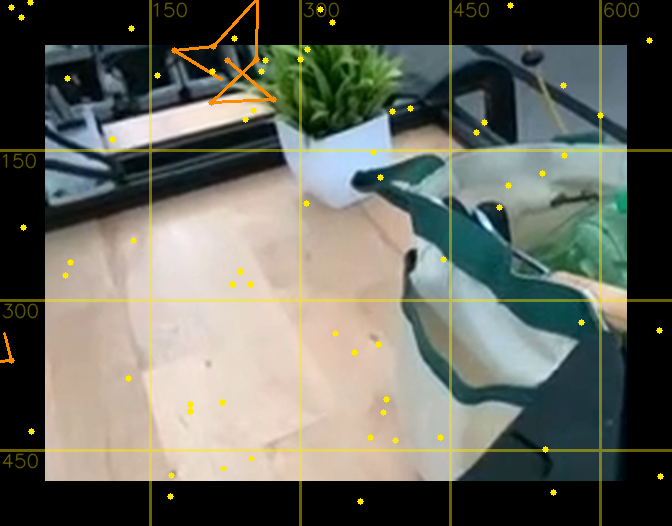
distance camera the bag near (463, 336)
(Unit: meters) 0.337 meters
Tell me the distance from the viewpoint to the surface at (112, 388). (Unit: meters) 0.530 meters
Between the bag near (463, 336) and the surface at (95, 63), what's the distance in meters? 2.100 meters
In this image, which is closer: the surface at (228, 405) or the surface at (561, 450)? the surface at (561, 450)
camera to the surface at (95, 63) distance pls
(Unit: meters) 2.252 meters
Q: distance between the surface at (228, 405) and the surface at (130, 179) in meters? 0.287 meters
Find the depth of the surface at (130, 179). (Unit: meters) 0.716 meters
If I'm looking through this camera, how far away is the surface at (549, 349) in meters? 0.308 meters
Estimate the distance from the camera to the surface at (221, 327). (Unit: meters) 0.561 meters
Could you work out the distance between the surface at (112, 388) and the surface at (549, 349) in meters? 0.311 meters
